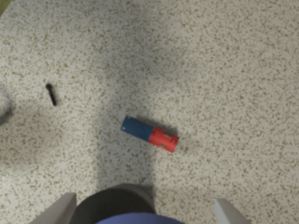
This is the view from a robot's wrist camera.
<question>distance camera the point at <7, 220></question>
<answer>I'd estimate 26.6 centimeters.</answer>
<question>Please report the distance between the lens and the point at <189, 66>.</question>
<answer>Estimated at 32.2 centimeters.</answer>
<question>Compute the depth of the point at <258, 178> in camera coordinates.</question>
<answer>Depth: 28.5 centimeters.</answer>
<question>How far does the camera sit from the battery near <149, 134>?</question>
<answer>27.6 centimeters, roughly.</answer>
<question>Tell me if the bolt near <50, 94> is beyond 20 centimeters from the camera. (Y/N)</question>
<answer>Y</answer>
